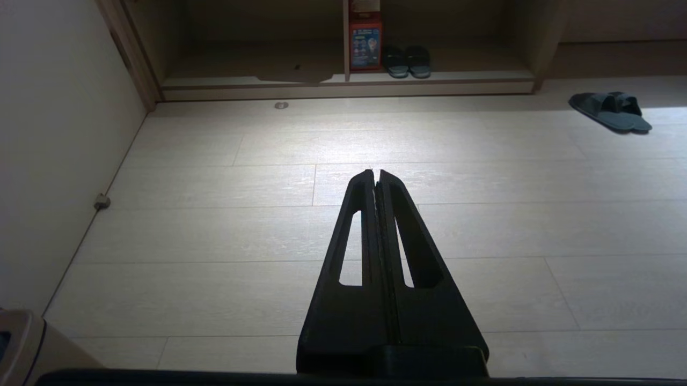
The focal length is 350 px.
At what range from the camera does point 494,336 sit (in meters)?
0.753

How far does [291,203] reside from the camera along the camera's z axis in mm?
1061

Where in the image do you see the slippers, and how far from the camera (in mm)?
(612, 110), 1346 mm

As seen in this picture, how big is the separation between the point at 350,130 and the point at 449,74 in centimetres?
52.6

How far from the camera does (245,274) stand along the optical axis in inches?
35.14

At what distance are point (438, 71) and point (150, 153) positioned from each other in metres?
1.200

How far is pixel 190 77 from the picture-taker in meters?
1.523

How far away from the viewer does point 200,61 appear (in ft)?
5.350

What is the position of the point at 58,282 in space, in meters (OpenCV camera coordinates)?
(-0.737, 0.227, 0.890)

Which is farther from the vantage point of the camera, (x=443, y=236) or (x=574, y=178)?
(x=574, y=178)

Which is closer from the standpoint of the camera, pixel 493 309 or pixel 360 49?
pixel 493 309

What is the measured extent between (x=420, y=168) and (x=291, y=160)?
0.439 metres

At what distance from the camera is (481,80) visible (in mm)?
1453

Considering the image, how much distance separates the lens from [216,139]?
4.288ft

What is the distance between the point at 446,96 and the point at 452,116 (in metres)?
0.157

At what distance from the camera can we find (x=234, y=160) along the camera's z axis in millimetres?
1219

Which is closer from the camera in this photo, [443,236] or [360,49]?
[443,236]

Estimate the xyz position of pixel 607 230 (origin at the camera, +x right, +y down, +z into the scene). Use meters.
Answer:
(0.727, 0.100, 0.957)
